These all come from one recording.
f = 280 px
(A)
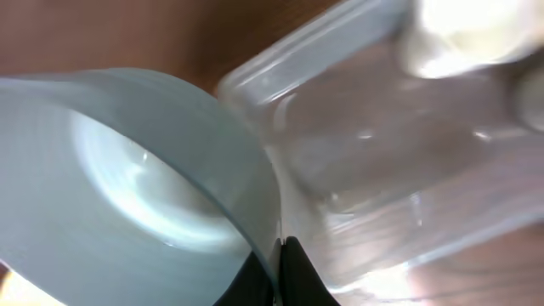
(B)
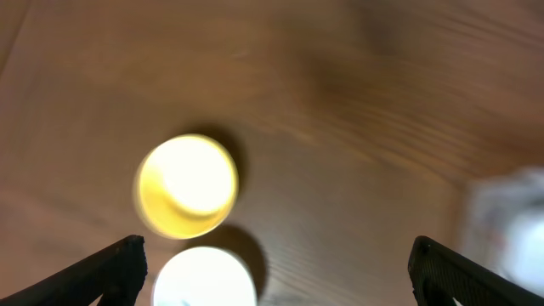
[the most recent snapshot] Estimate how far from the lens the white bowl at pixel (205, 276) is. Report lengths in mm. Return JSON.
{"estimate_mm": 353}
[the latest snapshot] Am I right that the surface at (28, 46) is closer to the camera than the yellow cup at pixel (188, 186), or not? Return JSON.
{"estimate": false}
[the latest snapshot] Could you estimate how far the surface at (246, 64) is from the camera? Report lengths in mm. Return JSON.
{"estimate_mm": 382}
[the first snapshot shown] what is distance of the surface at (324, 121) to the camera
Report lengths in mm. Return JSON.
{"estimate_mm": 295}
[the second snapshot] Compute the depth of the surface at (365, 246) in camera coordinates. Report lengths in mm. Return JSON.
{"estimate_mm": 338}
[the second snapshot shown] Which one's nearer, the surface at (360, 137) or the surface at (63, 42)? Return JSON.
{"estimate": "surface at (360, 137)"}
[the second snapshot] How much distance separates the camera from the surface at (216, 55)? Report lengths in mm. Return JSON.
{"estimate_mm": 389}
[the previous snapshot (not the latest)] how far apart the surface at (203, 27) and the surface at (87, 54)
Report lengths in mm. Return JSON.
{"estimate_mm": 156}
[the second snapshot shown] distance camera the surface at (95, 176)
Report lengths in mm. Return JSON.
{"estimate_mm": 392}
